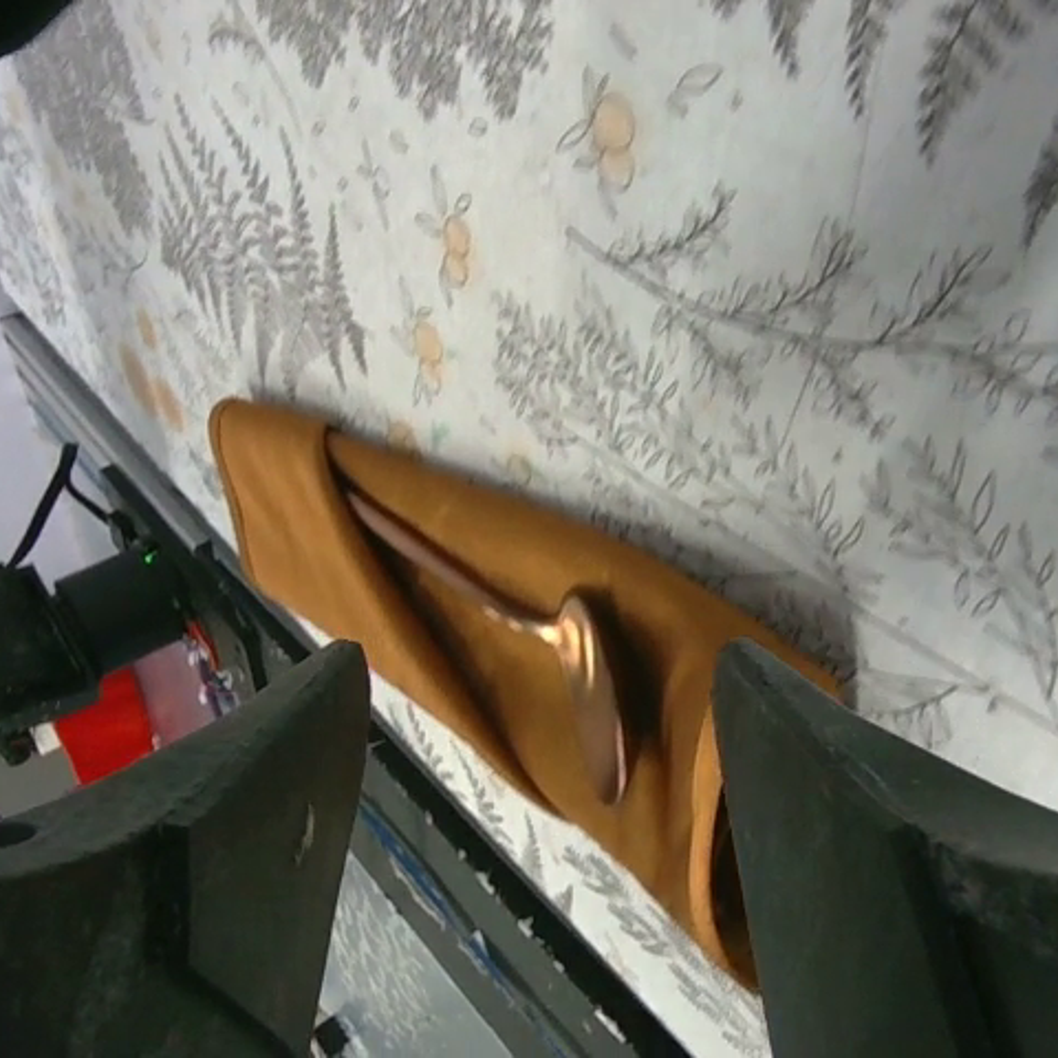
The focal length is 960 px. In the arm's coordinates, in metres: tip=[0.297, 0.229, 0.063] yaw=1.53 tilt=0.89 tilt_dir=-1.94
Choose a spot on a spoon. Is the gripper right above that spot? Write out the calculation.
Spoon: at (571, 633)
Where the gripper would land: (781, 515)
Offset right in the picture ≈ -0.041 m
Offset up in the picture ≈ -0.048 m
Picture right, in the arm's axes = (cos(yaw), sin(yaw)) = (cos(1.53), sin(1.53)) = (0.041, 0.999)
Picture up, in the arm's axes = (-sin(yaw), cos(yaw)) = (-0.999, 0.041)
Move = offset right × picture right + offset up × picture up = -0.041 × (0.041, 0.999) + (-0.048) × (-0.999, 0.041) = (0.046, -0.043) m
Target = tip + move = (0.297, 0.229) + (0.046, -0.043) = (0.343, 0.186) m
Length of the move = √(0.046² + (-0.043)²) = 0.063 m
Lined up (within 0.02 m)? 0.063 ≥ 0.02, so no
